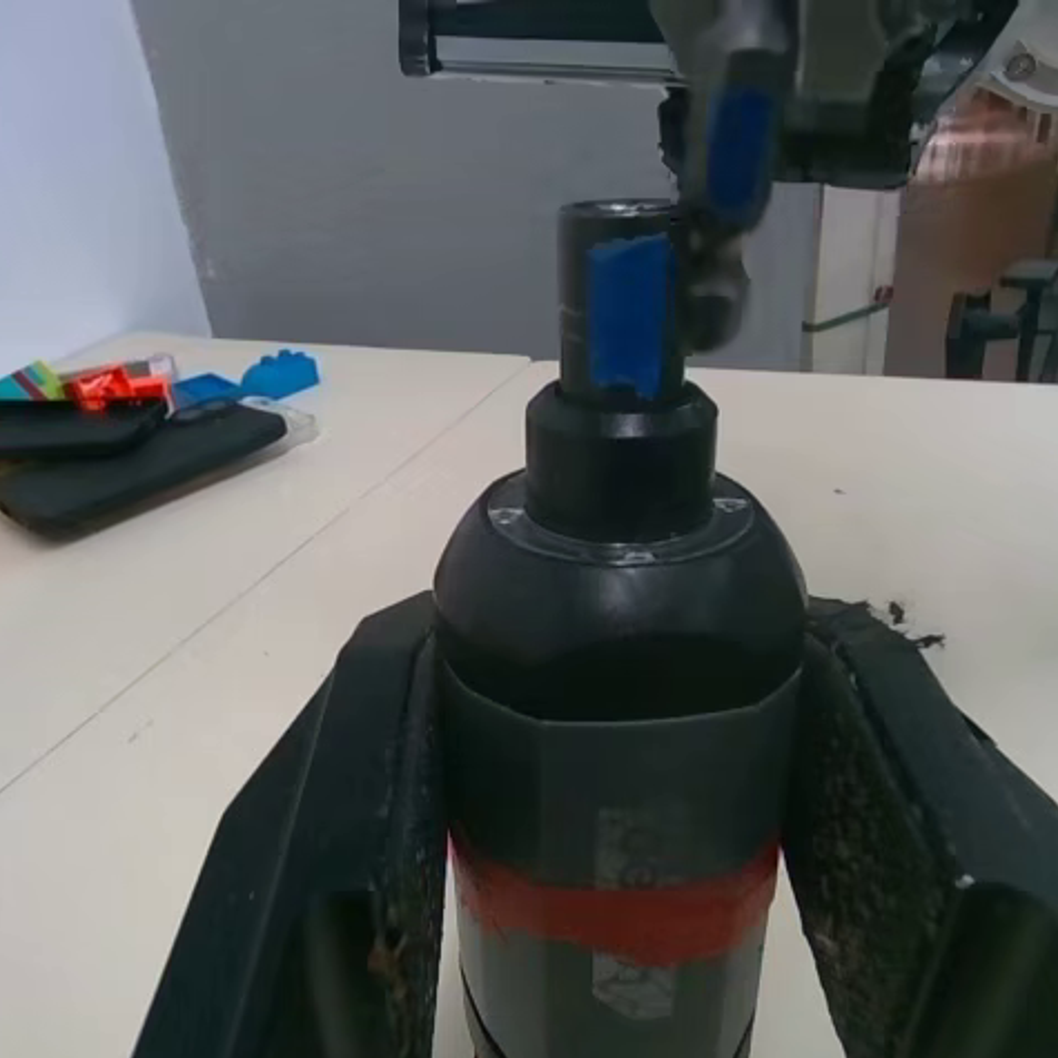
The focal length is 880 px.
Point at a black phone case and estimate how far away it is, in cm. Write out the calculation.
Pixel: (85, 495)
Endpoints: (7, 516), (281, 418)
Apparent size = √((281 − 7)² + (516 − 418)²) = 291 px
Real size ≈ 15.3 cm
Depth = focal length × real size ÷ apparent size = 880 × 15.3 ÷ 291 = 46.3 cm
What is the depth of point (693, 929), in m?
0.078
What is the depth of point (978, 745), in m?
0.066
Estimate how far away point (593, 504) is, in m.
0.071
